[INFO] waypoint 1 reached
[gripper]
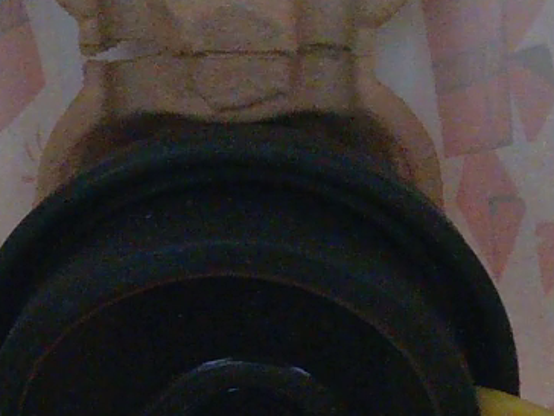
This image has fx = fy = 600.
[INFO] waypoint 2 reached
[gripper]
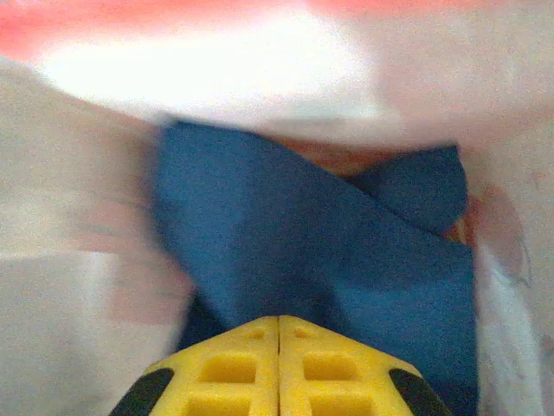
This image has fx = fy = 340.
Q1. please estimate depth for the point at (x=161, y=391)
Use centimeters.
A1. roughly 6cm

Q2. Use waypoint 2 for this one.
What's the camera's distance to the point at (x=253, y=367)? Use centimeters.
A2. roughly 7cm

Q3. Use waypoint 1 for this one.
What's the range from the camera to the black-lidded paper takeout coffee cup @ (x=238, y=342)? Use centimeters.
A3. roughly 8cm

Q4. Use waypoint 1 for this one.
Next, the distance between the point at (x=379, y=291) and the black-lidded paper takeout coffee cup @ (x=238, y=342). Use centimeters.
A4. roughly 2cm

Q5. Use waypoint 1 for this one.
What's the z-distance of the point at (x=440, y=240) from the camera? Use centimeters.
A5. roughly 9cm

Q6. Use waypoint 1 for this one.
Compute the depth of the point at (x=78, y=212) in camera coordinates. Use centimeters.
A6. roughly 9cm

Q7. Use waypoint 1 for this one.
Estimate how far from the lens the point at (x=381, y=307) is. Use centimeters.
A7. roughly 7cm

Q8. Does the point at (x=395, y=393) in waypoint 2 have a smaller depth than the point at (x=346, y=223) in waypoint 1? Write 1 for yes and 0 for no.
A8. 1

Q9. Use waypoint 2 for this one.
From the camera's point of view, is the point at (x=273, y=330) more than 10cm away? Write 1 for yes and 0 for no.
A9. 0

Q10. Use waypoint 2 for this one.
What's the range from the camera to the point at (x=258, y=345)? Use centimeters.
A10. roughly 7cm

